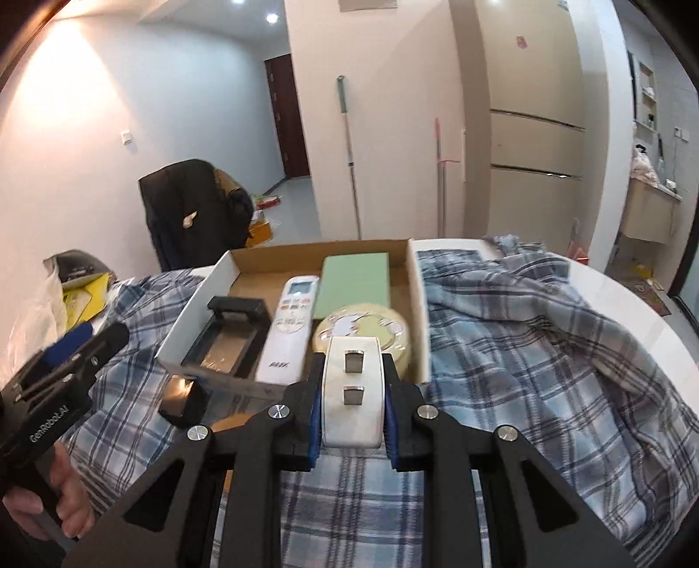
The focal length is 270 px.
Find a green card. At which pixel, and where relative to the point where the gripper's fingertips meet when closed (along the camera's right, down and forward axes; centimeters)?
(355,284), offset (0.6, -4.4, 13.8)

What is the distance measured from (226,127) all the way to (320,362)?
3288 millimetres

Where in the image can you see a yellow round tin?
(365, 332)

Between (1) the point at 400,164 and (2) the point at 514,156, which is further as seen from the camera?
(1) the point at 400,164

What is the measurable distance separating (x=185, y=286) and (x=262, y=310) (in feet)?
0.532

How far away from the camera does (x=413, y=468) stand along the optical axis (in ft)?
0.210

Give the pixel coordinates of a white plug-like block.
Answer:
(353, 393)

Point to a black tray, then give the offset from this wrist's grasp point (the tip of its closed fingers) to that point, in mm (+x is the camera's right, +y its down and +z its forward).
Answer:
(236, 341), offset (-115, 14, 123)

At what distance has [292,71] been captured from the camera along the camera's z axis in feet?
9.789

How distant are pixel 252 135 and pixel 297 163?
103.3 cm

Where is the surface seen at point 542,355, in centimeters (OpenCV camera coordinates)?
(18.2, 5.9, 19.8)

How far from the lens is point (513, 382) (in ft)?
0.569

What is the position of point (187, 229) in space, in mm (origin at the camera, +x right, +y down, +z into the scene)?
(-865, -333, 1226)

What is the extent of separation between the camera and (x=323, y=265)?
0.328 meters

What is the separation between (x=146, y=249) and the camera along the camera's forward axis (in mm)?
1560

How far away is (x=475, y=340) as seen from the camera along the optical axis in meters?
0.228

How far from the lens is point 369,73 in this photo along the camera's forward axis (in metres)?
1.126

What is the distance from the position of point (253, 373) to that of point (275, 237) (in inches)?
86.99

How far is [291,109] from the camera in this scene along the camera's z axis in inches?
132.97

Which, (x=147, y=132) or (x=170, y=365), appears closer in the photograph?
(x=170, y=365)

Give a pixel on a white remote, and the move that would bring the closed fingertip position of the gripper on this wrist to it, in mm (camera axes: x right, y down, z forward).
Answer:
(291, 323), offset (-56, -6, 123)

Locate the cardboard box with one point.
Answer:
[417,306]
